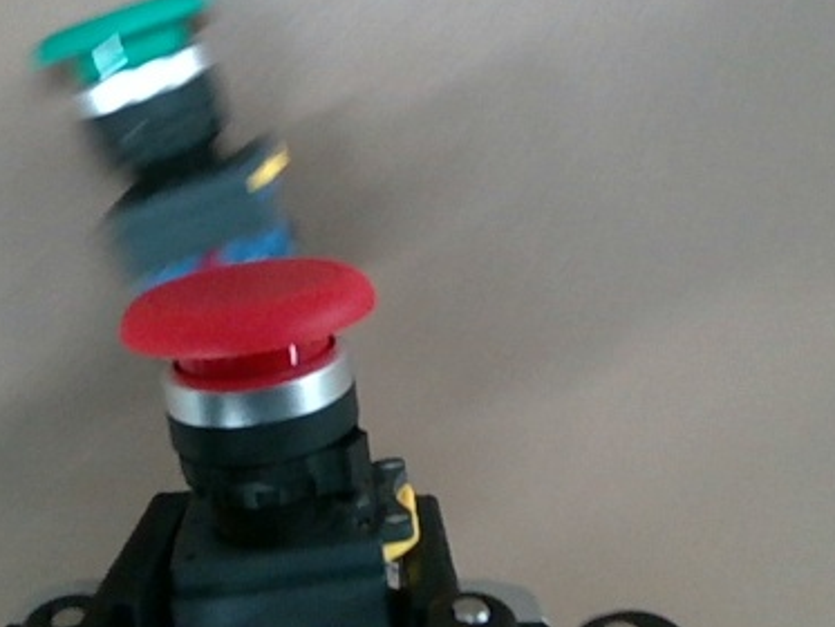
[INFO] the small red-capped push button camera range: 5 inches.
